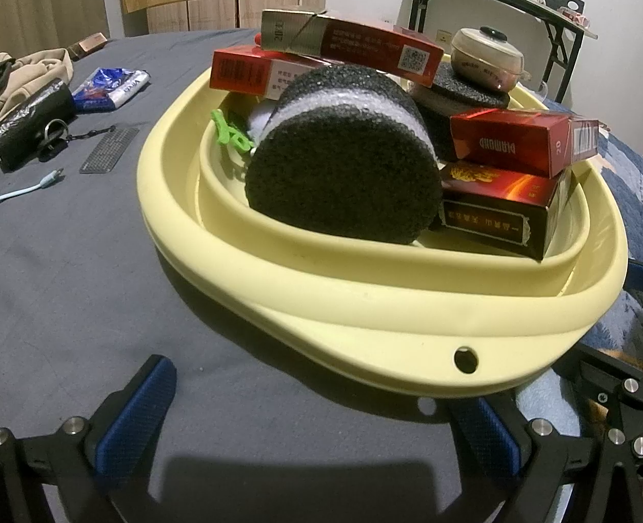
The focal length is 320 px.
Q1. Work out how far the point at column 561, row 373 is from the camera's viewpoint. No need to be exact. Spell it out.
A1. Ten centimetres.

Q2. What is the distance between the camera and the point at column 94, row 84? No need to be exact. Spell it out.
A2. Twenty-one centimetres.

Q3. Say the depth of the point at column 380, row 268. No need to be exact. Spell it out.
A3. Ten centimetres.

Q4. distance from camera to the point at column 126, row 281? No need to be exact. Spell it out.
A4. Twelve centimetres.

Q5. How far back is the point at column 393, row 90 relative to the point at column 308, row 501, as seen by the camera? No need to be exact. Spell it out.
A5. Two centimetres.

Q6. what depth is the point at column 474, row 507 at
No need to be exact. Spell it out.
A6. Eight centimetres.

